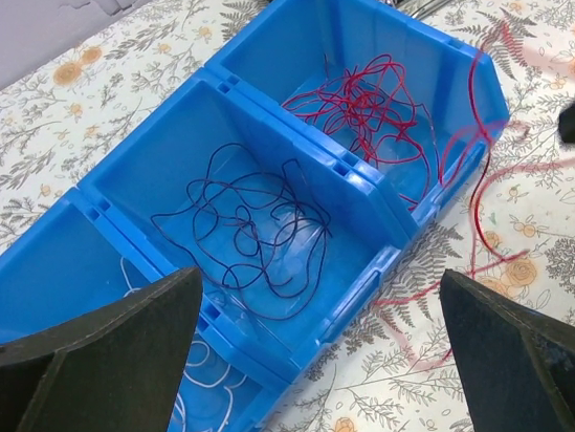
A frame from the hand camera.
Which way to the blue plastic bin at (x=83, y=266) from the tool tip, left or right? Left
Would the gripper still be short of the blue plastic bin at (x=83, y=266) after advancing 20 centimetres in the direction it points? No
